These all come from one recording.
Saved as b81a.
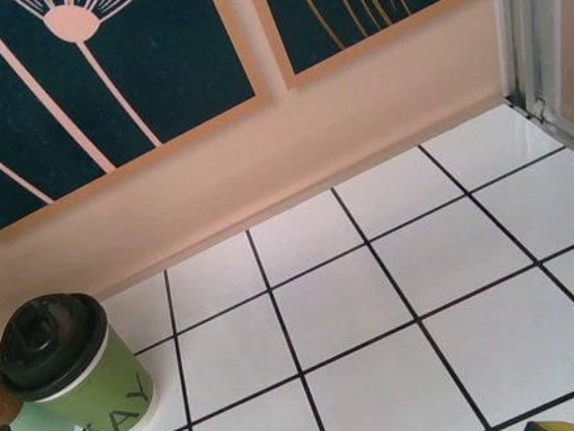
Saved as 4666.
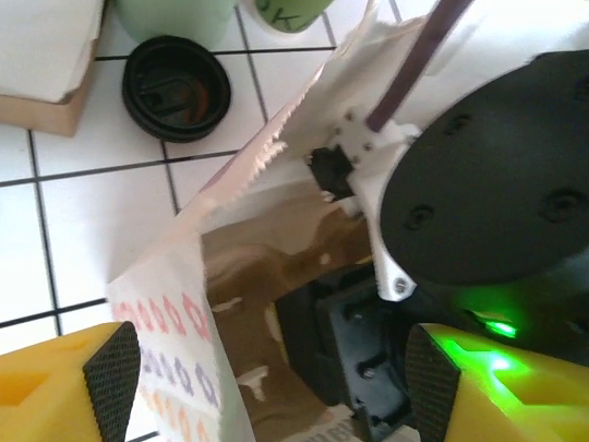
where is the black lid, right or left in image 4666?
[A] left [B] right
[A] left

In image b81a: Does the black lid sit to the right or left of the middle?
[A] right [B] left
[B] left

